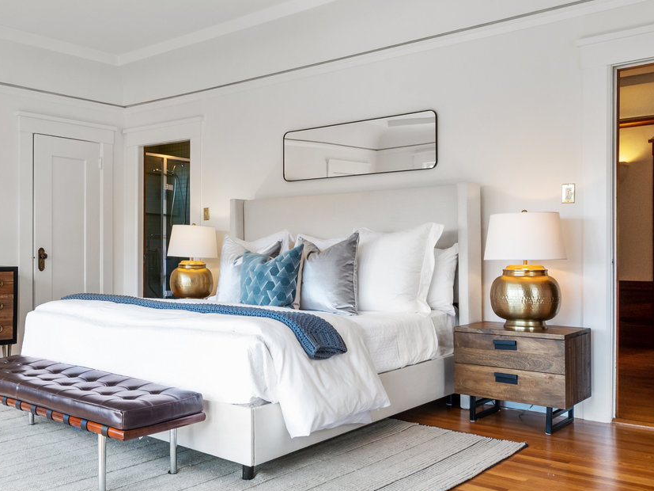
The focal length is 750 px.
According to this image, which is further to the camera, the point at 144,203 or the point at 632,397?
the point at 144,203

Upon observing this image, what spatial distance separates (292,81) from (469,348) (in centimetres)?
265

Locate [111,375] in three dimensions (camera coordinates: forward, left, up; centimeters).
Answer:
(345, 103, -62)

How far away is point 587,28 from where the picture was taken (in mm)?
4728

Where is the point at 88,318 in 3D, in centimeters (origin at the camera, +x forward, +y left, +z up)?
(393, 130, -40)

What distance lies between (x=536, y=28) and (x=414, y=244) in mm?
1518

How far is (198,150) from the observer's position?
21.8 feet

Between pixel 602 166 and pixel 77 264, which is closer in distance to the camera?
pixel 602 166

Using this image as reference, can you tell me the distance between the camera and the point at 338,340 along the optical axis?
3548 mm

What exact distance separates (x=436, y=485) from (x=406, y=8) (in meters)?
3.34

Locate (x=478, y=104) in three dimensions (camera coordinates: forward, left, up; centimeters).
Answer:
(510, -95, 91)

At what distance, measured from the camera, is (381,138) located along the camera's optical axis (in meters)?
5.53

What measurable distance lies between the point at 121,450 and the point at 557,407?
2325 millimetres

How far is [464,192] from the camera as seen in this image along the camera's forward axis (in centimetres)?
490

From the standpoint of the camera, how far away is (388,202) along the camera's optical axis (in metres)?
5.29

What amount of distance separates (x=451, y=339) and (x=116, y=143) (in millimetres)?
4040

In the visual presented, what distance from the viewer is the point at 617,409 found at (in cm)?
479

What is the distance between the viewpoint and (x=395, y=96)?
5.49 m

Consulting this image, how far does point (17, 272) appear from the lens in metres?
5.82

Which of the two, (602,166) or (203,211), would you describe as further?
(203,211)

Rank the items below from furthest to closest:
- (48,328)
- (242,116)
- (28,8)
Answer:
1. (242,116)
2. (28,8)
3. (48,328)

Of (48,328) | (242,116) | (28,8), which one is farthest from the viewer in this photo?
(242,116)

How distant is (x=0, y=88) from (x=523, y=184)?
4232 millimetres
